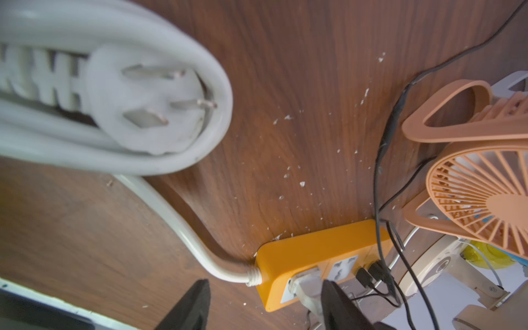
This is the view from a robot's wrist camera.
finger-to-orange-yellow power strip near (314,252) gap - 0.090 metres
